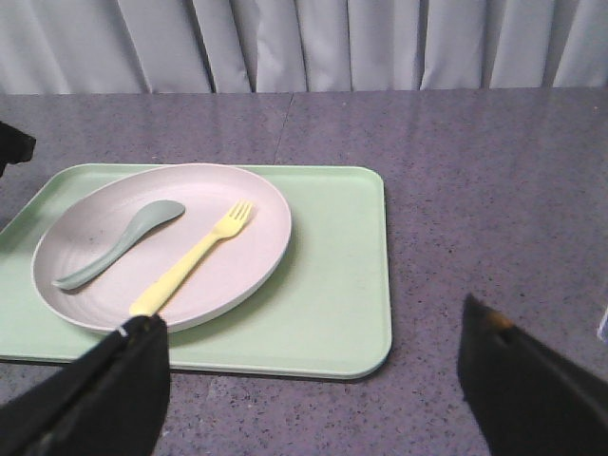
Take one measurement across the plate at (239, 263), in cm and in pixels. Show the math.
Physical span ≈ 21.9 cm
Opposite edges: (39, 294), (288, 206)
Span in the image = √((288 - 39)² + (294 - 206)²) = 264 px
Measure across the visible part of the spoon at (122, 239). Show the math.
Physical span ≈ 13.8 cm
Opposite edges: (58, 286), (175, 201)
Span in the image = √((175 - 58)² + (286 - 201)²) = 145 px
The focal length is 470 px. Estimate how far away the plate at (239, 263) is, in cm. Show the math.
Distance = focal length · physical span / span in the image = 470 · 21.9 / 264 = 39.0 cm
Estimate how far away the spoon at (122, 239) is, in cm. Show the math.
Distance = focal length · physical span / span in the image = 470 · 13.8 / 145 = 44.7 cm
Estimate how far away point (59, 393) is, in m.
0.079
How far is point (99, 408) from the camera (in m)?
0.083
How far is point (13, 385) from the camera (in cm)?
34.6
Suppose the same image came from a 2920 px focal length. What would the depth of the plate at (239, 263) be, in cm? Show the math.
Distance = focal length · physical span / span in the image = 2920 · 21.9 / 264 = 242.2 cm
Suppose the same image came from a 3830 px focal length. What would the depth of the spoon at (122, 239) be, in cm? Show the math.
Distance = focal length · physical span / span in the image = 3830 · 13.8 / 145 = 364.5 cm
